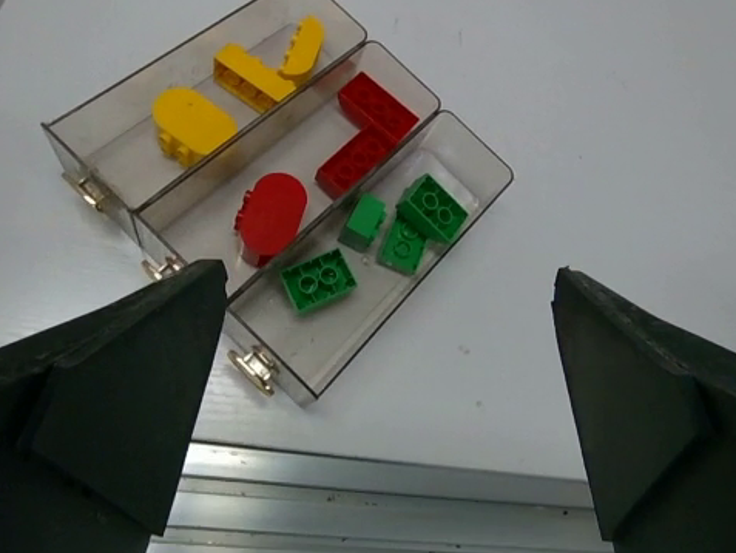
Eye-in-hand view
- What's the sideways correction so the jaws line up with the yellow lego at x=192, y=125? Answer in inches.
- 5.9 inches to the left
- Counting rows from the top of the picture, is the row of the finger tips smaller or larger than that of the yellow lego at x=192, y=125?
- Larger
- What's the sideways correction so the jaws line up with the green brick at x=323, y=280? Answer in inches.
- 2.3 inches to the left
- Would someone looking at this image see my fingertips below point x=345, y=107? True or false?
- True
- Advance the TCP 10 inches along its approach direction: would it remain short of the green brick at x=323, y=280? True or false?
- False
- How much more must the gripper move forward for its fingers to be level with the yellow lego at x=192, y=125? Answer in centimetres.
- 23.5 centimetres
